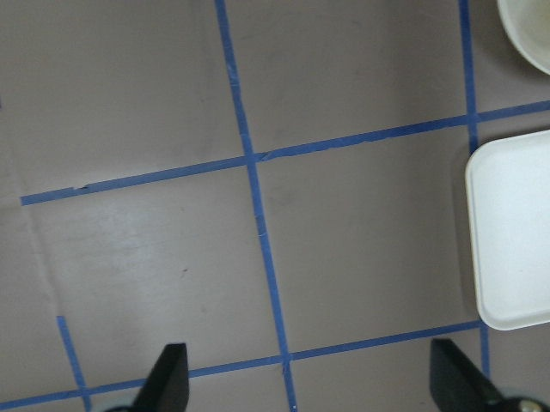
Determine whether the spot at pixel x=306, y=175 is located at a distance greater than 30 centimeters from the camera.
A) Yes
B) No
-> A
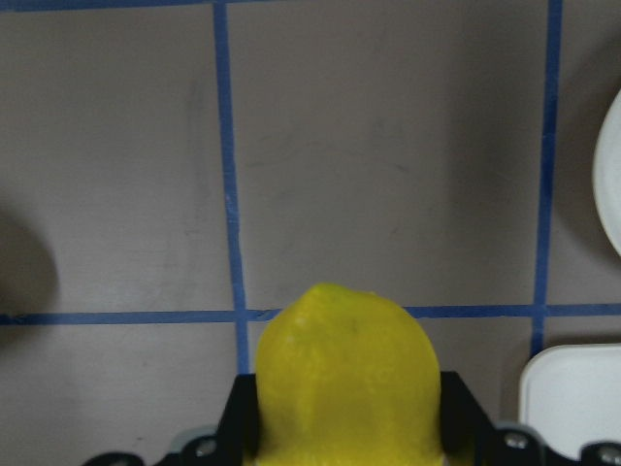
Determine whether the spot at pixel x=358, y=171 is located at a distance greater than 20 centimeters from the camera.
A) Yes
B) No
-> A
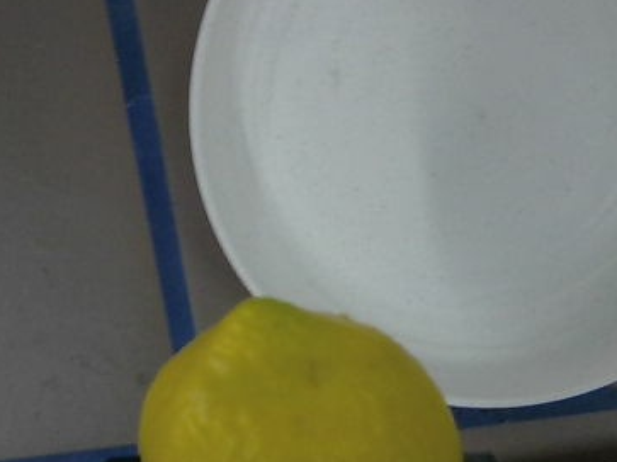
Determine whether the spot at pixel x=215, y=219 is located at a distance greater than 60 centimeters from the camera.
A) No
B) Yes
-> A
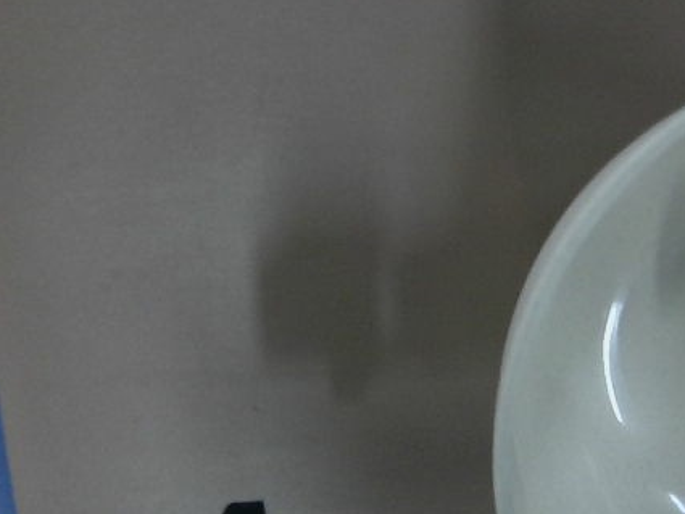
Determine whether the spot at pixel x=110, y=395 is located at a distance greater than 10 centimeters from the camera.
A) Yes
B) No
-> A
